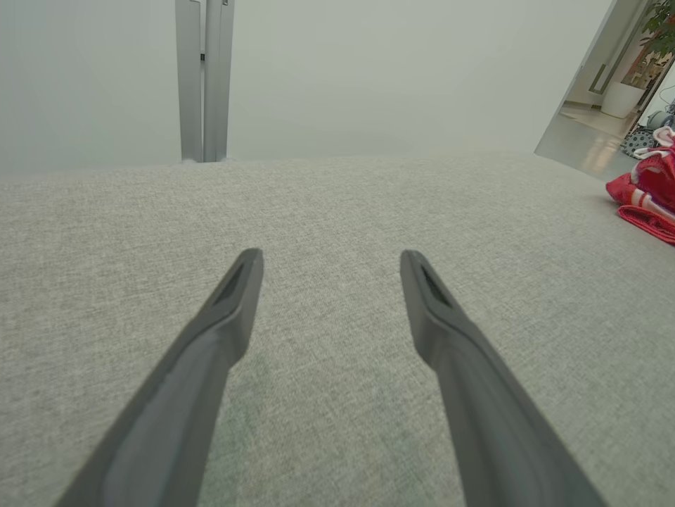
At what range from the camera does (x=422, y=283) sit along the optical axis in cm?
8.8

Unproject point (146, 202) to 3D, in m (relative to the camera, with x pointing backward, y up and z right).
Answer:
(-0.203, 0.032, -0.118)

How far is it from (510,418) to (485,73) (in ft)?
2.965

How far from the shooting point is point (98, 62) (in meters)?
0.409

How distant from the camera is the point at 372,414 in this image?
4.84 inches

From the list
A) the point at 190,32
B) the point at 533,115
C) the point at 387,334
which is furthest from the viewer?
the point at 533,115

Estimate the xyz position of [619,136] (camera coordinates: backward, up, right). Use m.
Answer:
(-3.276, 1.106, 2.679)

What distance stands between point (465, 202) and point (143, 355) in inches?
10.37

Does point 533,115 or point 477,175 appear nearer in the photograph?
point 477,175

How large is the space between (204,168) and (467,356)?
26.1cm

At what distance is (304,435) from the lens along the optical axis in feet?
0.366

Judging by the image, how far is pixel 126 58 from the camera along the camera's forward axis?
42.2cm

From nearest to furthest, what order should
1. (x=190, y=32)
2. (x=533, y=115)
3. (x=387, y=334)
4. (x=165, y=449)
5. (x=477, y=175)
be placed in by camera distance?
(x=165, y=449) < (x=387, y=334) < (x=477, y=175) < (x=190, y=32) < (x=533, y=115)

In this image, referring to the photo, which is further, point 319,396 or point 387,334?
point 387,334

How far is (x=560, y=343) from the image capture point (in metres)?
0.175

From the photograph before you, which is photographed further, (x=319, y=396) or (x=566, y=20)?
(x=566, y=20)

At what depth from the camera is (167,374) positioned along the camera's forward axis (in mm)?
66

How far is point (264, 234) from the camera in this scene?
194 millimetres

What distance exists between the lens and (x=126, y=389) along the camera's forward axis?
109mm

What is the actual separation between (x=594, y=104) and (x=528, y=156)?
166.68 inches

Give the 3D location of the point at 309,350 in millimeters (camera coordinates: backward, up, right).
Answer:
(-138, -38, -11)

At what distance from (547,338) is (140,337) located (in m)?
0.186

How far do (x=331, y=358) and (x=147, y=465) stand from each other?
0.088 meters
